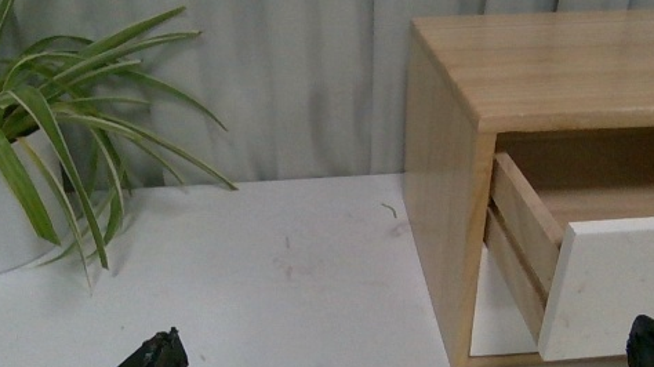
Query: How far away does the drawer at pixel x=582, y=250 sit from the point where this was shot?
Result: The camera is 238mm from the drawer at pixel x=582, y=250.
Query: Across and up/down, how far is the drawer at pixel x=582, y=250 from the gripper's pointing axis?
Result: The alignment correction needed for the drawer at pixel x=582, y=250 in the tool frame is 97mm to the right and 66mm down.
